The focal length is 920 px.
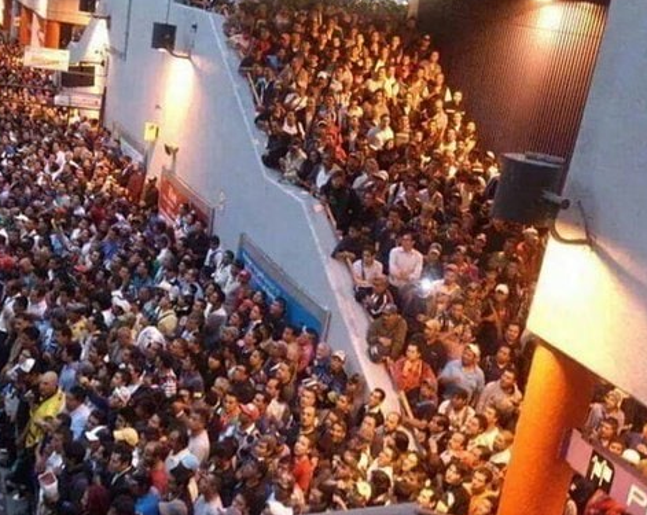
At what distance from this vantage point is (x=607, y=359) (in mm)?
6703

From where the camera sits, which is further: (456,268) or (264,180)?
(264,180)

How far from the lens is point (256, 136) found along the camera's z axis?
13.0 m

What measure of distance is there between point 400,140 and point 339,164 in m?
1.33

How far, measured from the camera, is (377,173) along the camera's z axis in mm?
10968

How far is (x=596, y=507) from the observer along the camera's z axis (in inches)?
274

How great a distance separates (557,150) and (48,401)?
8371 millimetres

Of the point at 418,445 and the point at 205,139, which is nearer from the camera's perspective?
the point at 418,445

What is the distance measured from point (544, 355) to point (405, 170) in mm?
4419

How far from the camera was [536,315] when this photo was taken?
24.1 feet

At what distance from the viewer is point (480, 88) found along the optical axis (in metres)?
15.4

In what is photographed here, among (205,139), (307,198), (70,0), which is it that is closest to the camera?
(307,198)

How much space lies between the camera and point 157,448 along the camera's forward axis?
7.29m

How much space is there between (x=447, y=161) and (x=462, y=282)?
370 centimetres

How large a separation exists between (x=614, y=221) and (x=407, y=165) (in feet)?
16.8

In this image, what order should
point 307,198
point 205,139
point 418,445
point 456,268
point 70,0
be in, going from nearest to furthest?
point 418,445
point 456,268
point 307,198
point 205,139
point 70,0

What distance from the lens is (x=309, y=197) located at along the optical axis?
11.4 m

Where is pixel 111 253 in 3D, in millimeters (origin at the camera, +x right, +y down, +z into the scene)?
(-2981, -57, 12842)

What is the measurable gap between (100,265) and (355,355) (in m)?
4.58

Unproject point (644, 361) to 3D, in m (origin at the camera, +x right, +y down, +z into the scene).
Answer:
(2.19, 0.71, 6.39)

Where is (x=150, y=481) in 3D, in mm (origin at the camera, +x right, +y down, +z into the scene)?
(-1341, 1733, 7121)

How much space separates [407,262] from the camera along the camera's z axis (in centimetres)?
948

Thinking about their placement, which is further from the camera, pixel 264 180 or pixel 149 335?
pixel 264 180
